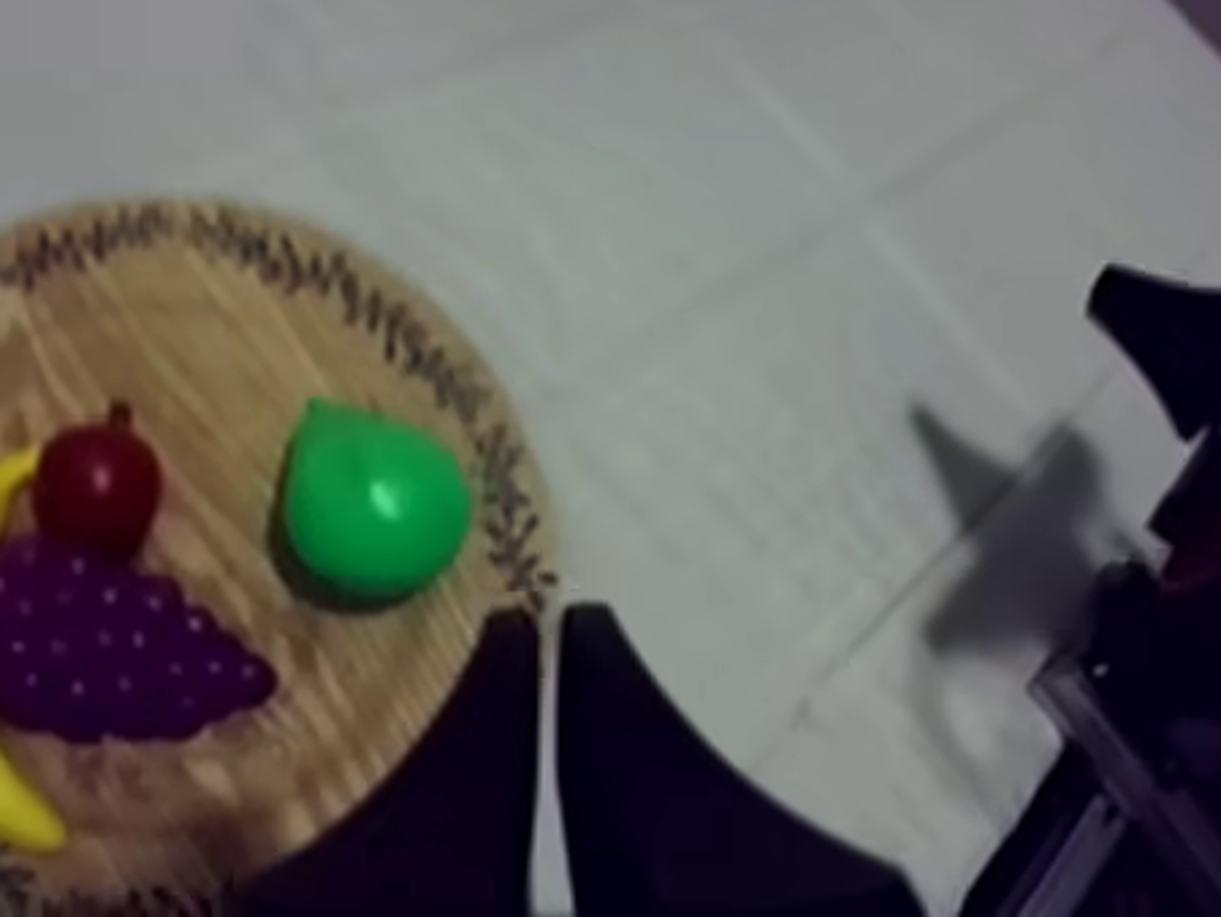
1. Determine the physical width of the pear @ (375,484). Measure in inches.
2.7 in
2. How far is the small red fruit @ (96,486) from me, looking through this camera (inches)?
14.0 in
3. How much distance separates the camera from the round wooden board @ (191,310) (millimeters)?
443 mm
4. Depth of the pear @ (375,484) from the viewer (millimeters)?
370 mm
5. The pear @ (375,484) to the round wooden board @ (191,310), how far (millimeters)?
139 mm
